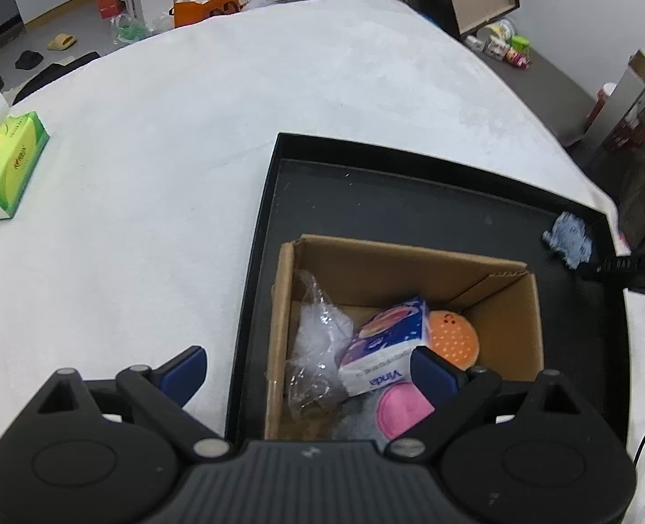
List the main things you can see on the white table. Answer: black tray, cardboard box with assorted items, green tissue box, fuzzy blue-grey item
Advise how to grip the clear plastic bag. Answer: pinch a loose fold gently and lift slowly
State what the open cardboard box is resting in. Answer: the black tray
Please tell me the depth of the point at column 199, row 320 as seen from the camera. Measure in meters. Answer: 0.249 m
